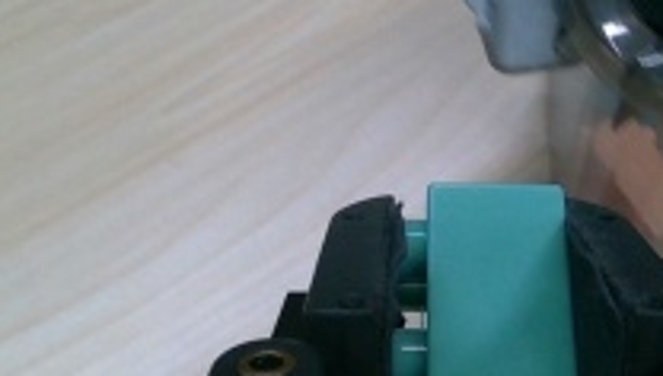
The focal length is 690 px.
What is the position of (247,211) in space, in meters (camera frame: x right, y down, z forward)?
(-0.031, 0.009, 0.268)

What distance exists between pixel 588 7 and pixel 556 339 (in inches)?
2.94

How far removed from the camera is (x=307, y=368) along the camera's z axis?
72mm

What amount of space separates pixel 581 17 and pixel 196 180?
0.587 feet

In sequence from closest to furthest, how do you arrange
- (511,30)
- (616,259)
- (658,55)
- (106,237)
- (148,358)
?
(616,259)
(658,55)
(511,30)
(148,358)
(106,237)

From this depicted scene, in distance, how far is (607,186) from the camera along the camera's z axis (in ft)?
0.590

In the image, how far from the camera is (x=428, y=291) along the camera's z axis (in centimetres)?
9.7

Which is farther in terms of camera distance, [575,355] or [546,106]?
[546,106]

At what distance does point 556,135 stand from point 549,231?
0.171 meters

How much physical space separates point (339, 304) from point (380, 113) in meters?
0.212

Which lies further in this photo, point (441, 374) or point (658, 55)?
point (658, 55)

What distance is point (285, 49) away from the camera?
308mm

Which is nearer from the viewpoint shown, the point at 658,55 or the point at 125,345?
the point at 658,55

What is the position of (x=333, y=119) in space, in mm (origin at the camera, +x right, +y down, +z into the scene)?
(2, -28, 286)

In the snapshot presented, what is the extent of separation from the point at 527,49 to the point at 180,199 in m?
0.156

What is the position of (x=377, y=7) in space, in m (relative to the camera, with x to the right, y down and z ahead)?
(0.022, -0.081, 0.316)

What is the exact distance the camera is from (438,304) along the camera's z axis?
0.311ft

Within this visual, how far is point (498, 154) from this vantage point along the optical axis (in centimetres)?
27.0

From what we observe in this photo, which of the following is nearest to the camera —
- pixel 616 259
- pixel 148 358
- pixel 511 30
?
pixel 616 259

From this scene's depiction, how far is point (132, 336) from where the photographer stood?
0.247m

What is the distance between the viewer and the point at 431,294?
9.6 centimetres

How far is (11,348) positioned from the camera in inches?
9.85
